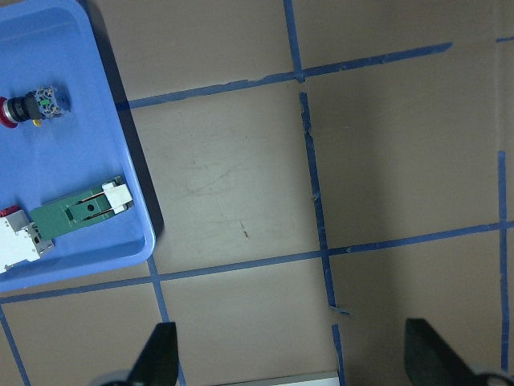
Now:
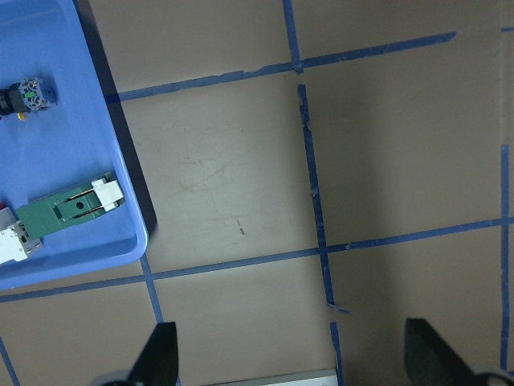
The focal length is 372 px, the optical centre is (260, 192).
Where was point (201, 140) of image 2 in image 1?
[206, 146]
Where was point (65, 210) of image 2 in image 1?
[76, 212]
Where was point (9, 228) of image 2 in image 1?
[23, 229]
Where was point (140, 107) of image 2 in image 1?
[148, 114]
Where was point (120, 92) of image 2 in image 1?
[129, 100]
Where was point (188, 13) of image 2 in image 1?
[195, 25]
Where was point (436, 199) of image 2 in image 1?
[435, 203]
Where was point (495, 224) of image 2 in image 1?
[493, 228]
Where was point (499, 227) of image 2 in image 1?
[498, 231]
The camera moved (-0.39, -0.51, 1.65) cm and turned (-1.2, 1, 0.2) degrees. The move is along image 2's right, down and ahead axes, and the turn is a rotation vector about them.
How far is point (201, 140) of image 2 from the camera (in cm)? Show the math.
Match in image 1: (206, 146)
Lens distortion: small
Without the rotation = (206, 146) rotated by (1.2, -1, -0.2) degrees = (199, 138)
Disparity in x = 199 - 201 = -2 px, too small to triangulate
Estimated depth ≈ 45.7 cm
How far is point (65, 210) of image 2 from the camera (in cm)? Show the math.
Match in image 1: (76, 212)
Lens distortion: small
Without the rotation = (76, 212) rotated by (1.2, -1, -0.2) degrees = (68, 205)
Disparity in y = 205 - 210 = -5 px, too small to triangulate
Estimated depth ≈ 45.0 cm
